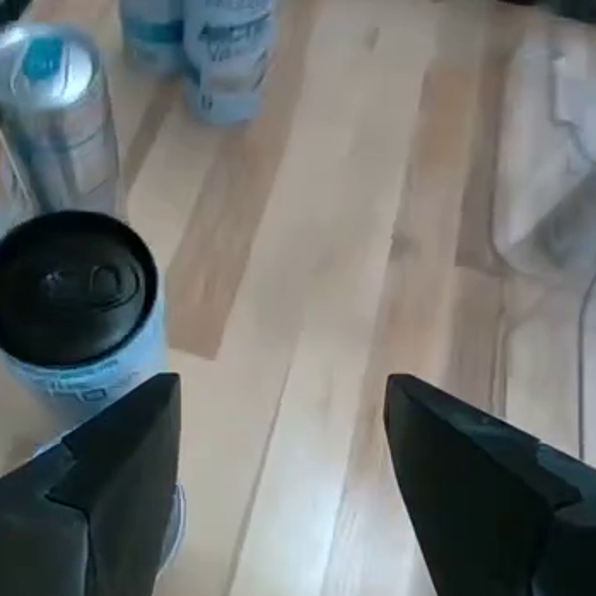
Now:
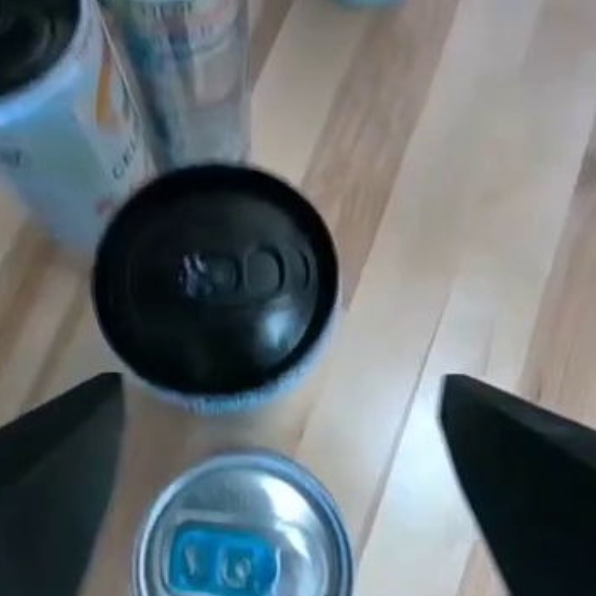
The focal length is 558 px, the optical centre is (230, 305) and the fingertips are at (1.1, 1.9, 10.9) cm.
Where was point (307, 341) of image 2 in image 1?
[135, 329]
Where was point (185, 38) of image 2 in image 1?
[62, 137]
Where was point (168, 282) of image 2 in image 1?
[35, 290]
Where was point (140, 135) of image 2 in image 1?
[28, 212]
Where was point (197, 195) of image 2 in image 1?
[59, 235]
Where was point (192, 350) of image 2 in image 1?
[52, 339]
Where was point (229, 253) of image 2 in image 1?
[81, 271]
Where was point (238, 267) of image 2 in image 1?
[86, 279]
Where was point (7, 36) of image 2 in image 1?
out of view
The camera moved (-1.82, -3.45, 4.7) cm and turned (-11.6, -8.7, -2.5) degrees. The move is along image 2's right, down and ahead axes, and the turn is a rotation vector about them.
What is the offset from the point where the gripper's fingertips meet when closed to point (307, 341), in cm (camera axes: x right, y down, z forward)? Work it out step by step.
Same point in image 1: (135, 329)
Lens distortion: small
Corrected for the turn = (135, 329) rotated by (11.6, 8.7, 2.5) degrees = (222, 213)
Shift in y = 213 - 341 = -128 px
Pixels from centre = 213 - 305 = -92 px
Depth = (focal length × move down - pixels from centre × move ahead) / shift = (558 × (-3.45) - (-92) × 4.7) / (-128) = (-1925.1 - (-432.4)) / (-128) = -1492.7 / (-128) = 11.7 cm
Right of the camera = (x - centre x) × depth / focal length = (307 - 230) × 11.7 / 558 = 1.6 cm
Down from the camera = (y - centre y) × depth / focal length = (341 - 305) × 11.7 / 558 = 0.8 cm
From the fingertips = (right, down, depth) - fingertips = (1.6, 0.8, 11.7) - (1.1, 1.9, 10.9) = (0.5, -1.1, 0.8) cm
If I closed now, would that point be between the fingertips? maybe
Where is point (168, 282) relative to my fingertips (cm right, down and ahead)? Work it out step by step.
Same point in image 1: (35, 290)
Lens distortion: small
Corrected for the turn = (35, 290) rotated by (11.6, 8.7, 2.5) degrees = (126, 171)
Shift in y = 171 - 282 = -111 px
Pixels from centre = 171 - 305 = -134 px
Depth = (focal length × move down - pixels from centre × move ahead) / shift = (558 × (-3.45) - (-134) × 4.7) / (-111) = (-1925.1 - (-629.8)) / (-111) = -1295.3 / (-111) = 11.7 cm
Right of the camera = (x - centre x) × depth / focal length = (168 - 230) × 11.7 / 558 = -1.3 cm
Down from the camera = (y - centre y) × depth / focal length = (282 - 305) × 11.7 / 558 = -0.5 cm
From the fingertips = (right, down, depth) - fingertips = (-1.3, -0.5, 11.7) - (1.1, 1.9, 10.9) = (-2.4, -2.4, 0.8) cm
If I closed now, would that point be between the fingertips? no
